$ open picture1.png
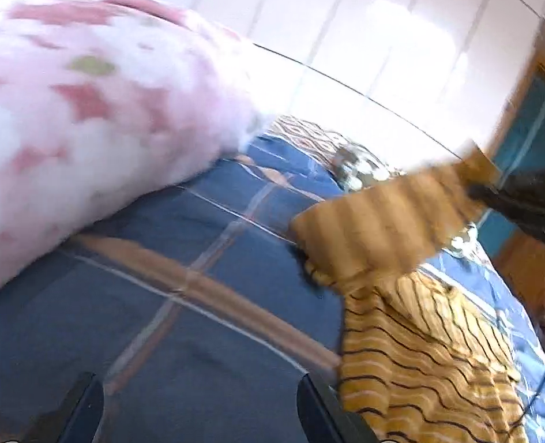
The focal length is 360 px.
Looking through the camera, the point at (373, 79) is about 215.8 centimeters away.
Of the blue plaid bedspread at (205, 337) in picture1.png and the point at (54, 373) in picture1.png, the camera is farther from the blue plaid bedspread at (205, 337) in picture1.png.
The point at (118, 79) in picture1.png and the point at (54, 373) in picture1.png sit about 24.5 centimeters from each other.
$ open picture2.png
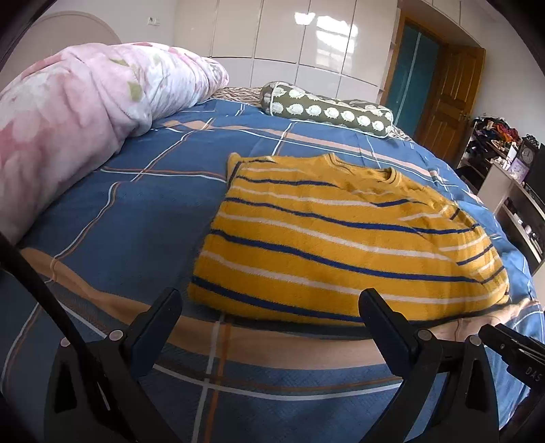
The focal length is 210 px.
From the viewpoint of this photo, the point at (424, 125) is 226.4 centimeters away.
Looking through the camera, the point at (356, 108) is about 52.4 centimeters away.
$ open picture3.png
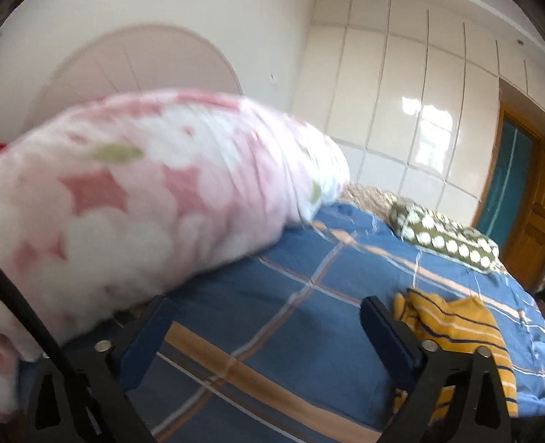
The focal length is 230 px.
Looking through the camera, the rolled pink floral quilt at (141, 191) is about 14.9 centimeters away.
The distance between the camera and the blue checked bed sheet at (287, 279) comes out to 30.7 centimeters.
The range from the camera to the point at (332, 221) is 55.1 centimeters.
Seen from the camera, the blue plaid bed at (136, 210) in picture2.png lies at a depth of 19.7 centimeters.
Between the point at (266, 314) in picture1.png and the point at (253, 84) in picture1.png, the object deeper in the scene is the point at (253, 84) in picture1.png.
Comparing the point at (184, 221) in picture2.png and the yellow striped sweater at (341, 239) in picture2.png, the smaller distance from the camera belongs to the yellow striped sweater at (341, 239) in picture2.png.
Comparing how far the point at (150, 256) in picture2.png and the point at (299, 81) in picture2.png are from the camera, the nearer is the point at (150, 256) in picture2.png.
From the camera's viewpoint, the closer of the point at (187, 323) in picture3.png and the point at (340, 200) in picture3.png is the point at (187, 323) in picture3.png.
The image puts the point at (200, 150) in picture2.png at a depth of 31.7 centimeters.
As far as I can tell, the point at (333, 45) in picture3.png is 175.1 centimeters from the camera.
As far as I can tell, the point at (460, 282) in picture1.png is 72.8 centimeters from the camera.
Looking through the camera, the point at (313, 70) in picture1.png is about 219.7 centimeters away.
